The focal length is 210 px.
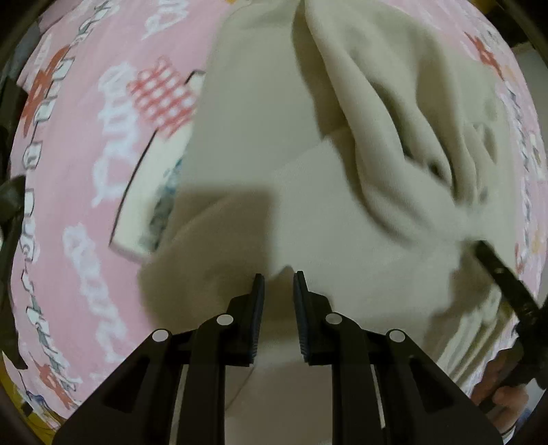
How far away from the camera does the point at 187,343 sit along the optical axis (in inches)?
2.58

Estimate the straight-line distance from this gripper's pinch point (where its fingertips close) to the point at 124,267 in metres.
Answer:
0.137

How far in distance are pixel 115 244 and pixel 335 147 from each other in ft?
0.643

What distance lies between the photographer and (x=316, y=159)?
0.396 ft

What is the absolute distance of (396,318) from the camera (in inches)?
4.97

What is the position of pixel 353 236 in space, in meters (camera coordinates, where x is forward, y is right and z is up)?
(0.124, 0.049, -0.006)

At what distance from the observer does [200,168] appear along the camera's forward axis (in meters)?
0.122

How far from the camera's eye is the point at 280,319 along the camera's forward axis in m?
0.121

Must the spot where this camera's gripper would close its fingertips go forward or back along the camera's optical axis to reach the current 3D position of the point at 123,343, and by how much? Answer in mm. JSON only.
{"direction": "forward", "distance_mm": 27}

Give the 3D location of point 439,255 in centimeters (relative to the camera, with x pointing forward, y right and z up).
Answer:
(13.1, 13.3, -2.3)

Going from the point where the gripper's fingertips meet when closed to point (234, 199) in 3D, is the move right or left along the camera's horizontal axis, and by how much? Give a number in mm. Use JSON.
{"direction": "left", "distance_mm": 23}

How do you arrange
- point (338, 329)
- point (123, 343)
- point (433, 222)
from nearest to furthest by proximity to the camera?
1. point (338, 329)
2. point (433, 222)
3. point (123, 343)

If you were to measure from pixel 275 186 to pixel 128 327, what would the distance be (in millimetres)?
199

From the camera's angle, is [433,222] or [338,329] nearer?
[338,329]

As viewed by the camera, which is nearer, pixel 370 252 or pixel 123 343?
pixel 370 252

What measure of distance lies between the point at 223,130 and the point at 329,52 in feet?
0.283

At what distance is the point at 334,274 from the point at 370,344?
63 millimetres

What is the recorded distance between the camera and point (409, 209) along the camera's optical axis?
11.4cm

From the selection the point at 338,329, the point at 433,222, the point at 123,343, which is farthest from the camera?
the point at 123,343

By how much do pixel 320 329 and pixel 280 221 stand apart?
0.066 metres

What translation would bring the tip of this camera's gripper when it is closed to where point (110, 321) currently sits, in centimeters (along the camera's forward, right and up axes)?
(2.5, -17.5, -6.7)

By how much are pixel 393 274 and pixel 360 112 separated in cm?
10.7

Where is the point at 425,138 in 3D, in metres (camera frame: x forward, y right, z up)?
(0.112, 0.108, 0.063)

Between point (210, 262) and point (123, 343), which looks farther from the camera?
point (123, 343)

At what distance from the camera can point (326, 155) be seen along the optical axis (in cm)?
12.1

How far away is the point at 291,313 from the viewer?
4.76 inches

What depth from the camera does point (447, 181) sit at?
12.1 cm
